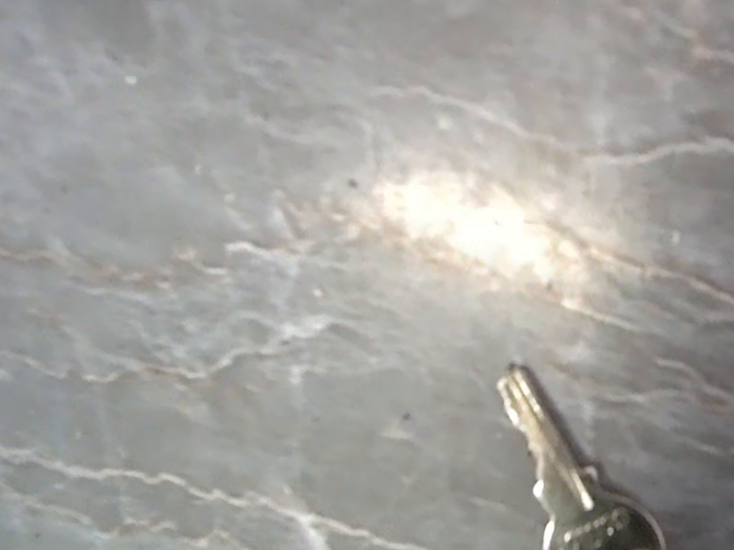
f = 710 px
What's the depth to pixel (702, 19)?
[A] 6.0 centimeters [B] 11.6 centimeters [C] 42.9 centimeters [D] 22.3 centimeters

[A]

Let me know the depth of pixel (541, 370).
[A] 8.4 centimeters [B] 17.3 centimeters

[A]

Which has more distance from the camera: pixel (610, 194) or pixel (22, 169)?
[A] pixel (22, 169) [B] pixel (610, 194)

[A]

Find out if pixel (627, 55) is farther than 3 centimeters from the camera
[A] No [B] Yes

[B]

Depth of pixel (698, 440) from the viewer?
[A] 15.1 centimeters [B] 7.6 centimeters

[B]

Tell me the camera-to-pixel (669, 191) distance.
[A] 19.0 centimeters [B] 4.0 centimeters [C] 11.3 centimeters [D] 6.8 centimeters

[D]

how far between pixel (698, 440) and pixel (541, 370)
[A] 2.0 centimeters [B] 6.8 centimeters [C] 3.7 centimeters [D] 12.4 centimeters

[A]

